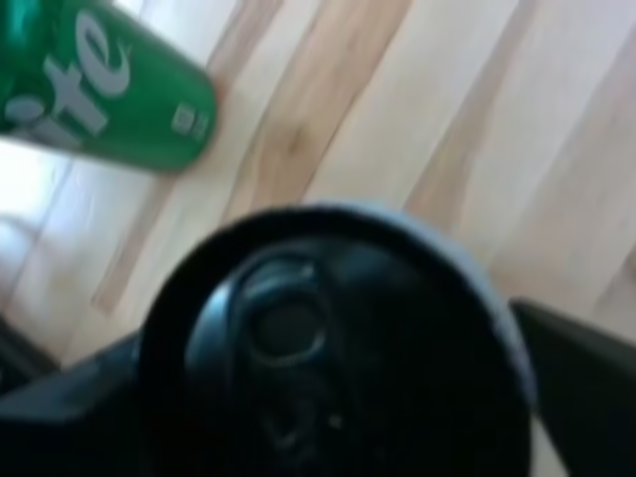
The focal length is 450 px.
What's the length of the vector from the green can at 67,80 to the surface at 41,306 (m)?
0.182 m.

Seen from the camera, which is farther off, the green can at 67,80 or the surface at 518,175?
The surface at 518,175.

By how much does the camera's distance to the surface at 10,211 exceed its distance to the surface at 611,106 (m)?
0.099 m.

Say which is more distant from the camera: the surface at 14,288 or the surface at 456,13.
The surface at 14,288.

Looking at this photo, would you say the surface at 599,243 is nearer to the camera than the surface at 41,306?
Yes.

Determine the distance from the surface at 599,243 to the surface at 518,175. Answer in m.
0.044 m.

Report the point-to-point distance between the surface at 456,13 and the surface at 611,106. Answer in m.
0.079 m.

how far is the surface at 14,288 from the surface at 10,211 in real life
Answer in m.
0.049 m.

